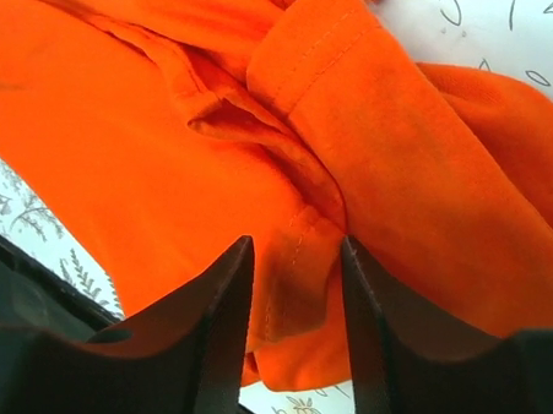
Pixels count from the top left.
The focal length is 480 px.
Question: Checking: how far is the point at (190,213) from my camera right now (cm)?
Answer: It's roughly 19.3 cm from the lens.

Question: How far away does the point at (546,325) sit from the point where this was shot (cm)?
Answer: 12.3 cm, roughly.

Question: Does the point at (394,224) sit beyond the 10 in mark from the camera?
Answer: No.

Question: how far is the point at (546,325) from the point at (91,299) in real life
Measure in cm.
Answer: They're about 26.9 cm apart.

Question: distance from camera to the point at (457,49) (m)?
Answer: 0.138 m, roughly.

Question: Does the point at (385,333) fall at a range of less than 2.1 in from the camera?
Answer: No.

